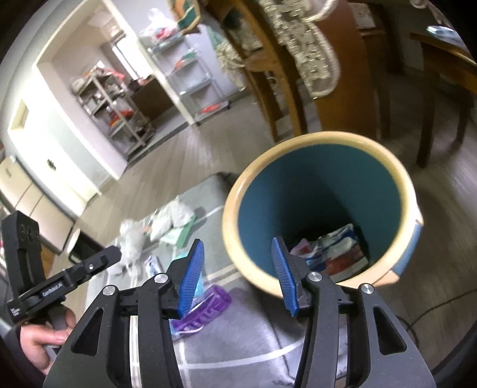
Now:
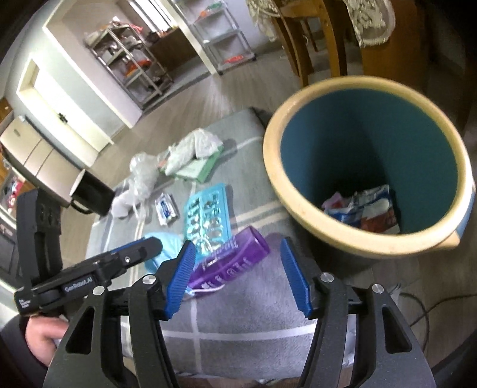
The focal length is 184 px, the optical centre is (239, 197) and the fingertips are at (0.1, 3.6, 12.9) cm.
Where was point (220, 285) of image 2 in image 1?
[198, 327]
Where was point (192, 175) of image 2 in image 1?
[172, 241]
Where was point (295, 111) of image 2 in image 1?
[251, 180]
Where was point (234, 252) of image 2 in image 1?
[204, 304]
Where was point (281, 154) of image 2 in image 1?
[239, 224]
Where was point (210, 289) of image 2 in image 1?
[191, 331]
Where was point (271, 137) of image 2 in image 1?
[228, 210]
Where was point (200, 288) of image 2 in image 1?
[183, 330]
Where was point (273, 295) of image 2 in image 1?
[238, 333]
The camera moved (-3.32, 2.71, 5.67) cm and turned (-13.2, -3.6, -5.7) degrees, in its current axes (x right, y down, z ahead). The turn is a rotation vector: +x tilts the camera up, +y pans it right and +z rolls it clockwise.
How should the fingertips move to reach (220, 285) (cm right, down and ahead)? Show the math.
Match in image 1: (198, 327)
Lens distortion: too large to triangulate
Depth by eye ≈ 15.8 cm
Right of the camera ≈ -1.8 cm
Down from the camera ≈ 8.2 cm
Offset = (right, down, depth) - fingertips = (-1.8, 8.2, 15.8) - (0.1, 3.6, 12.9) = (-1.9, 4.6, 2.9) cm
Between the fingers? no
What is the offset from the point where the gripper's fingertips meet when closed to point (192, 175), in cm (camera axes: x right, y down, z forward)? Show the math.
Match in image 1: (172, 241)
Lens distortion: too large to triangulate
Depth by eye ≈ 25.8 cm
Right of the camera ≈ -6.7 cm
Down from the camera ≈ -3.2 cm
Offset = (right, down, depth) - fingertips = (-6.7, -3.2, 25.8) - (0.1, 3.6, 12.9) = (-6.8, -6.8, 12.9) cm
Between the fingers? no
